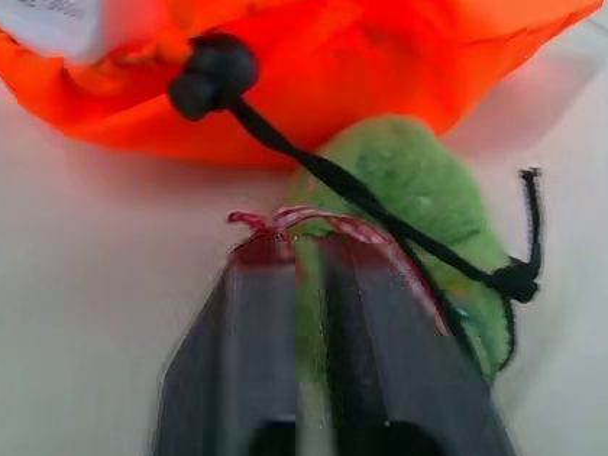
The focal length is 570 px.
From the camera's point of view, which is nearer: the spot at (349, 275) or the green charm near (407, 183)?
I'd say the spot at (349, 275).
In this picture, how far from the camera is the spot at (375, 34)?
About 14.4 centimetres from the camera.
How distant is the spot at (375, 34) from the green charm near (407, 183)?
They're about 4.1 centimetres apart.
